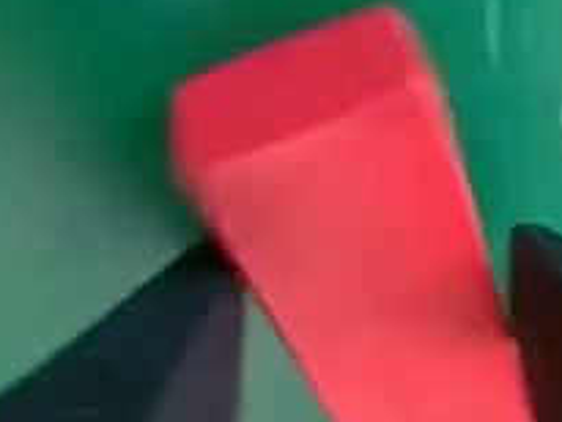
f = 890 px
- distance camera the surface at 75,280
Round it.
- Approximately 4 in
- Estimate the distance from the camera to the surface at 176,64. Round it.
- Approximately 4 in
- Can you estimate how far the surface at 503,39 is from the surface at 555,286? Round it.
- Approximately 1 in
